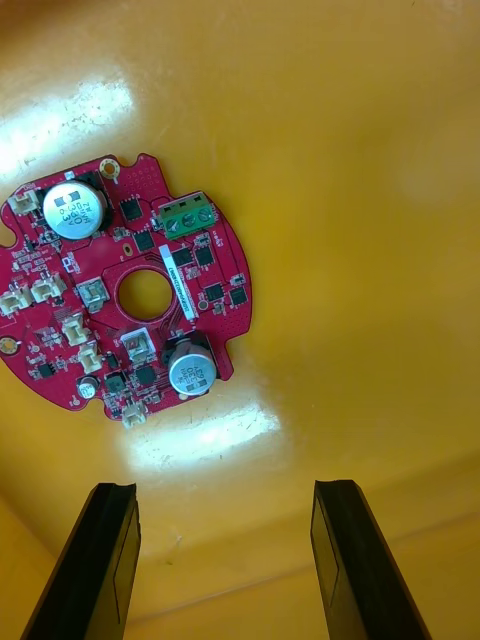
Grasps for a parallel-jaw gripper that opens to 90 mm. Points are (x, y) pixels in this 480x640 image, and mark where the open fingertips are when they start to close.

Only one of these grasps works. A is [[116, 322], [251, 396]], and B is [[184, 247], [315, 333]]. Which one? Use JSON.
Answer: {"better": "A", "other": "misses"}

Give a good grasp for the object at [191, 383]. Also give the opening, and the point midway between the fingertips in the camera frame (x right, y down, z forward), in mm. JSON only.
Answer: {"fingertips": [[137, 366], [241, 350]], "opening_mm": 38, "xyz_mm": [-14, 17, 142]}

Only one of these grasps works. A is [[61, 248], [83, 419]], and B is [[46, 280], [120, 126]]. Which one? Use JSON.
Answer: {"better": "B", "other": "misses"}

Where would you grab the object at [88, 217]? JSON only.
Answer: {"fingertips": [[54, 143], [111, 262]]}

